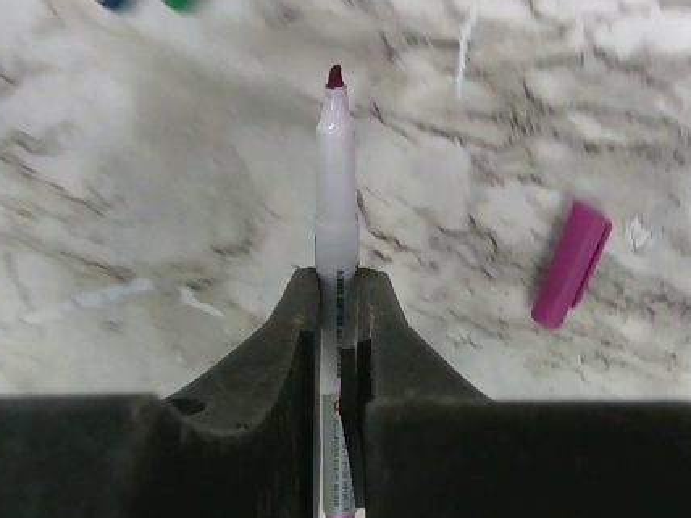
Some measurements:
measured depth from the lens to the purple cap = 7.8 inches
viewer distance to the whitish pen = 5.1 inches
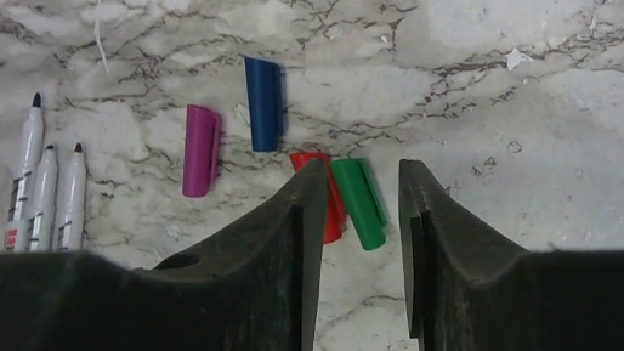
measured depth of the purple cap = 8.4 inches
